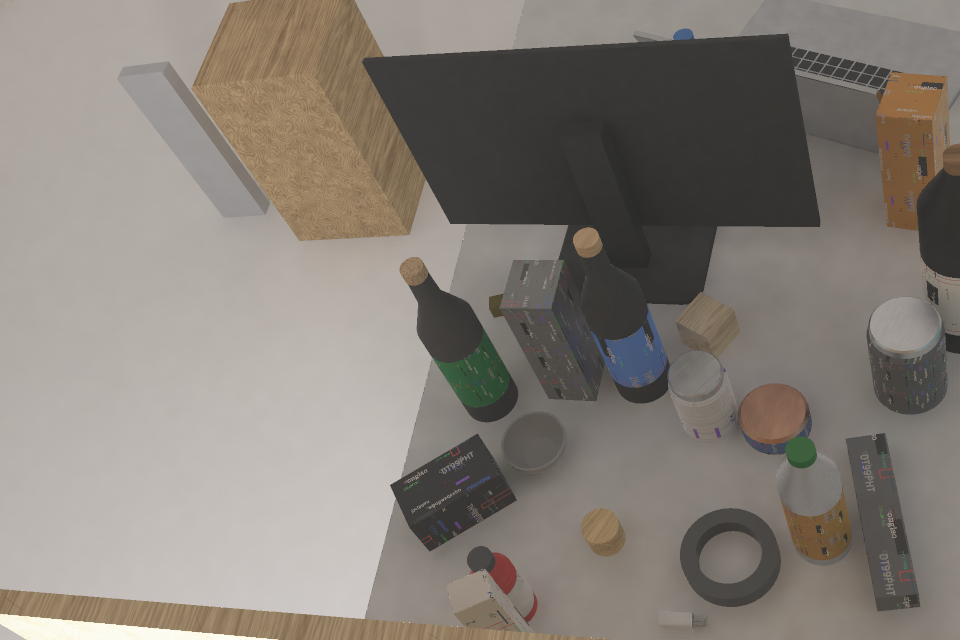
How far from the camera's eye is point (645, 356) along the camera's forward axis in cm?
148.3

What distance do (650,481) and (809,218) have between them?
1.287 feet

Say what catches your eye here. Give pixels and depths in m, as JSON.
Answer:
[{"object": "bottle", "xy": [621, 323], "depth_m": 1.420}, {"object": "jar", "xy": [702, 396], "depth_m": 1.411}]

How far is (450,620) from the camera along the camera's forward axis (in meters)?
1.472

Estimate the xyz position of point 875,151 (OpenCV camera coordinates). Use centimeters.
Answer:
(54.8, -23.4, 166.3)

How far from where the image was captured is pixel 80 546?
2.885m

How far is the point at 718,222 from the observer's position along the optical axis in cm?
158.7

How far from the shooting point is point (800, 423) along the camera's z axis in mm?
1430

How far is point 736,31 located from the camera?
6.221ft

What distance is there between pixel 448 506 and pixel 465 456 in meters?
0.069

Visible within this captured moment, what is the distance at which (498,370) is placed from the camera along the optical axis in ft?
5.138

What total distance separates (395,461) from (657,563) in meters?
1.359

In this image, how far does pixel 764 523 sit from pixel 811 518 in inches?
4.87

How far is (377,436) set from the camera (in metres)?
2.781

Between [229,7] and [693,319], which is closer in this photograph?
[693,319]

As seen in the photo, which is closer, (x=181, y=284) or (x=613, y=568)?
(x=613, y=568)

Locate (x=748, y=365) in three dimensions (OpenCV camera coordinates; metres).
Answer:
(0.345, 0.058, 1.540)

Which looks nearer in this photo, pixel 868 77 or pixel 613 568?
pixel 613 568
